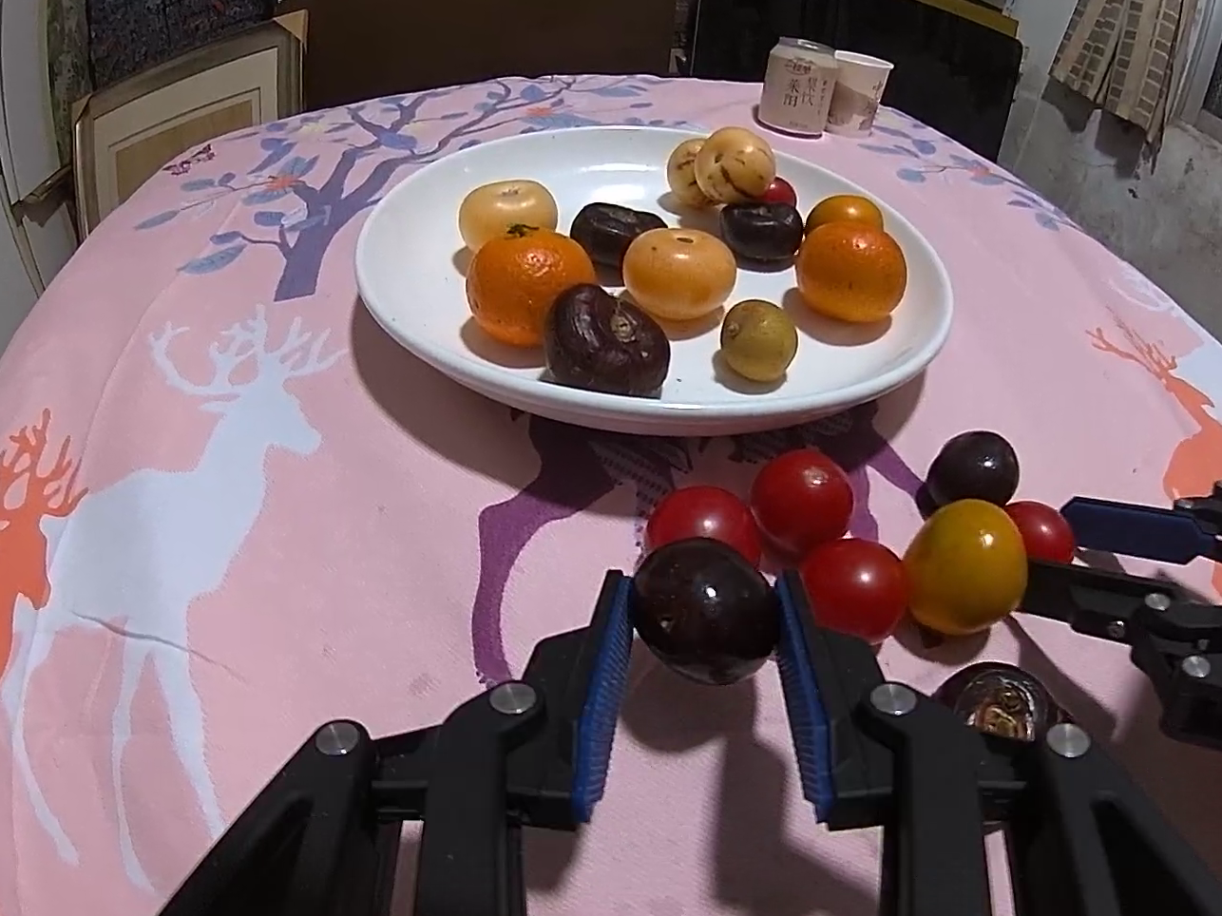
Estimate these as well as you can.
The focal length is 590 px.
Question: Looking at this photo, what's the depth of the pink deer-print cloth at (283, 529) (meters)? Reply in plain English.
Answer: The distance from the camera to the pink deer-print cloth at (283, 529) is 0.143 meters.

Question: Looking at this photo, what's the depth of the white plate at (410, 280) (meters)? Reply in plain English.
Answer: The distance from the camera to the white plate at (410, 280) is 0.208 meters.

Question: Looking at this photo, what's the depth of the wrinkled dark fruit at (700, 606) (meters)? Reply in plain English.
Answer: The distance from the camera to the wrinkled dark fruit at (700, 606) is 0.106 meters.

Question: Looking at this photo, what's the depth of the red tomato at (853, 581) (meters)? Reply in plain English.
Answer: The distance from the camera to the red tomato at (853, 581) is 0.138 meters.

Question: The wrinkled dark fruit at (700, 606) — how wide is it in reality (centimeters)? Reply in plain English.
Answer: The real width of the wrinkled dark fruit at (700, 606) is roughly 3.1 centimeters.

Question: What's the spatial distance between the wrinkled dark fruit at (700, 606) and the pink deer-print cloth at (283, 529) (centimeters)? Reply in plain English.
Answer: The 3D distance between the wrinkled dark fruit at (700, 606) and the pink deer-print cloth at (283, 529) comes to 13.1 centimeters.

